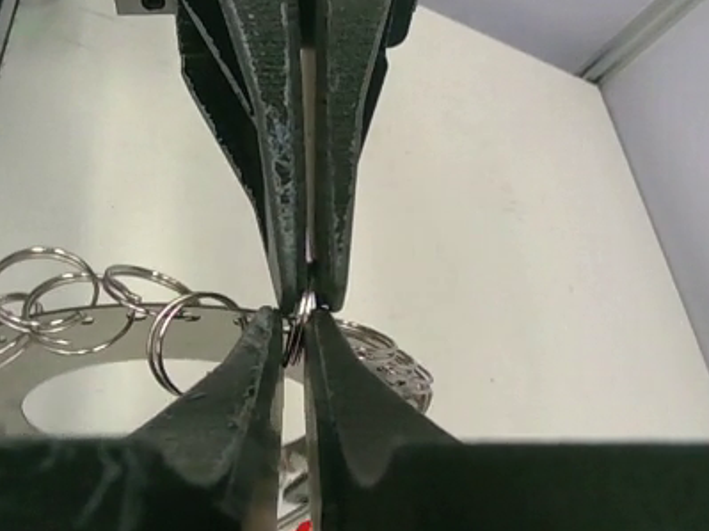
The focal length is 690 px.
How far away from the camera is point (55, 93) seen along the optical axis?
18.17 inches

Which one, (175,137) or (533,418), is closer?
(175,137)

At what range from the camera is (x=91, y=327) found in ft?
0.500

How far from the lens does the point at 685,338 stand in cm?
73.5

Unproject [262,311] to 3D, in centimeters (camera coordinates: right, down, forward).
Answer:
(-1.9, 0.9, 14.0)

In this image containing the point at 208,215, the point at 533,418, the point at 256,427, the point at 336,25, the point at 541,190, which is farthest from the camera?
the point at 541,190

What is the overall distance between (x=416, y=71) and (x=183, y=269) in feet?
1.254

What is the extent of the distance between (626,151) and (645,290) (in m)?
0.239

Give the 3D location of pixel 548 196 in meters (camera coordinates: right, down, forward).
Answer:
(0.200, -0.073, 0.734)

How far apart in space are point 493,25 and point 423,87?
25.6 centimetres

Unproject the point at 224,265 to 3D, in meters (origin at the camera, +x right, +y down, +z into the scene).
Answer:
(-0.089, 0.000, 0.470)

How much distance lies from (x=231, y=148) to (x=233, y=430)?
0.305ft

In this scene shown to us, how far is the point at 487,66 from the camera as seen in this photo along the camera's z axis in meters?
0.804

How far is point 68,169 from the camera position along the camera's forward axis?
1.434ft

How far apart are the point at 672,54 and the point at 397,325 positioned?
0.592 meters

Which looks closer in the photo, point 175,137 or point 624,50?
point 175,137

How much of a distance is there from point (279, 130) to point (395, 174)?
1.621ft

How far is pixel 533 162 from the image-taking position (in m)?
0.752

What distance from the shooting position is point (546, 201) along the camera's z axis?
0.726 m

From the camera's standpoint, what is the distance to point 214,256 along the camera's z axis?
1.532 feet

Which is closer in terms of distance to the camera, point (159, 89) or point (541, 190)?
point (159, 89)

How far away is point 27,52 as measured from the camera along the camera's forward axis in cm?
46.5

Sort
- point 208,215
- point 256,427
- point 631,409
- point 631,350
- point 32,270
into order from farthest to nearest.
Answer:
point 631,350 → point 631,409 → point 208,215 → point 32,270 → point 256,427
